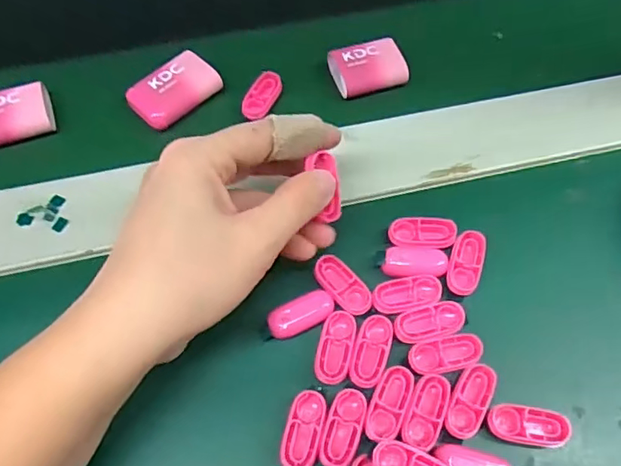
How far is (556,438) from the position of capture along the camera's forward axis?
237 mm

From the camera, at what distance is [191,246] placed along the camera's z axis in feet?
0.641

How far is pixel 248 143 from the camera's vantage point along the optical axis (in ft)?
0.747

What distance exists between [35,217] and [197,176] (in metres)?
0.127

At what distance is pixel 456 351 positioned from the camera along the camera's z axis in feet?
0.831

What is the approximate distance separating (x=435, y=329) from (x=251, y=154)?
0.118 metres

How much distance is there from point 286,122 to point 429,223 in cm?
9.5

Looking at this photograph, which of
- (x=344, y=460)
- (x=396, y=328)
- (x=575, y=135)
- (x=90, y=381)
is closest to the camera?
(x=90, y=381)

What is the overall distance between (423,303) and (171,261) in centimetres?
12.7

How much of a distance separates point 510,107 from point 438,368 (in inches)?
6.68

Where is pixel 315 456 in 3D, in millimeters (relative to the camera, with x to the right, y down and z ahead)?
(2, 95, 230)

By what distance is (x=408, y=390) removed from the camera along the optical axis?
0.801 ft

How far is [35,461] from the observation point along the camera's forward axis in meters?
0.178

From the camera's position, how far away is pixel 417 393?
0.243 m

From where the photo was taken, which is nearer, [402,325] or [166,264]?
[166,264]

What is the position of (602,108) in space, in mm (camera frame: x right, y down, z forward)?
(175, -75, 325)

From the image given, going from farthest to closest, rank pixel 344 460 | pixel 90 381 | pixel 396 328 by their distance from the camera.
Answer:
pixel 396 328 → pixel 344 460 → pixel 90 381

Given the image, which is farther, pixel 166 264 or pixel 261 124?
pixel 261 124

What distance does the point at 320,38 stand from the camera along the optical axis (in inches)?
14.65

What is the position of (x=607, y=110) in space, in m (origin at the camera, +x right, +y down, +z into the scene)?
(0.178, -0.073, 0.324)

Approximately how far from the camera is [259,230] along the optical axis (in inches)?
8.31

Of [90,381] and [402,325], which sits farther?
[402,325]

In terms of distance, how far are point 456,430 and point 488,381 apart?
27 mm
